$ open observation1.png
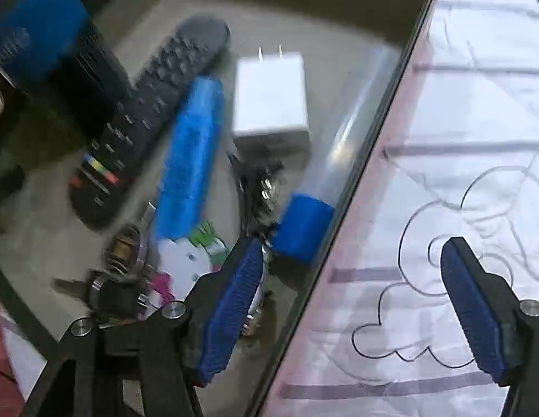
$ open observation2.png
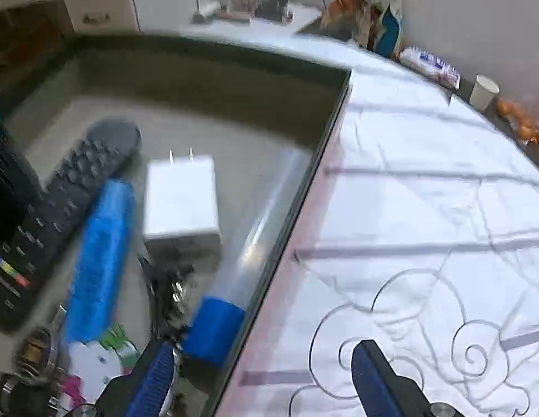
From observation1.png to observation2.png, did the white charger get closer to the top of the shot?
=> No
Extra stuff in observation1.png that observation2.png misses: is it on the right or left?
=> Left
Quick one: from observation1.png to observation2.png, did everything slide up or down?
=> Down
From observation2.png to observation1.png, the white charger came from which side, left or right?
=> Left
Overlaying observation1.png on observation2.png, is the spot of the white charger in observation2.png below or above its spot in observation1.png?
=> Below
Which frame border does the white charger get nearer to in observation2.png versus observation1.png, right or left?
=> Left
